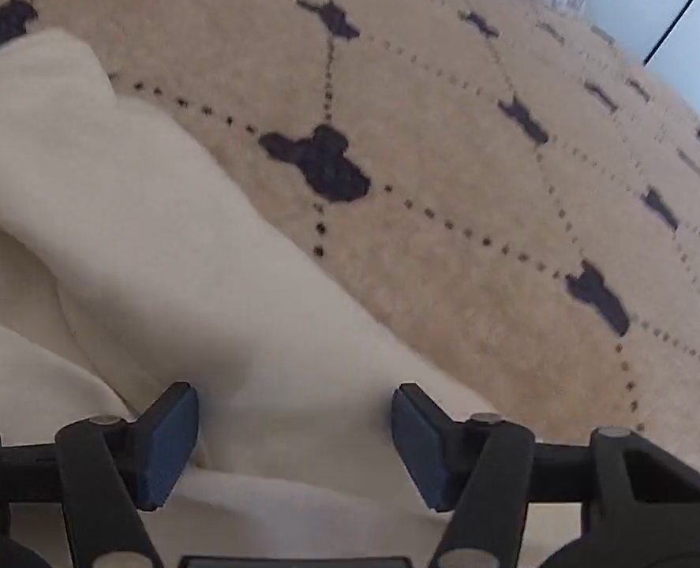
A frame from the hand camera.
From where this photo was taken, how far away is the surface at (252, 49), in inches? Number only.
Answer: 14.5
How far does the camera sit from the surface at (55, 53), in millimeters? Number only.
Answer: 176
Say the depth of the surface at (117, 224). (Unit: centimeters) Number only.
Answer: 15.0
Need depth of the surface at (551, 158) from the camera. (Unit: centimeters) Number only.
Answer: 50.9
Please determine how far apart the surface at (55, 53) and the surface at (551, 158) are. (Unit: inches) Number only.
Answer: 17.4
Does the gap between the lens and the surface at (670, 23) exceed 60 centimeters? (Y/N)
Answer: Y.
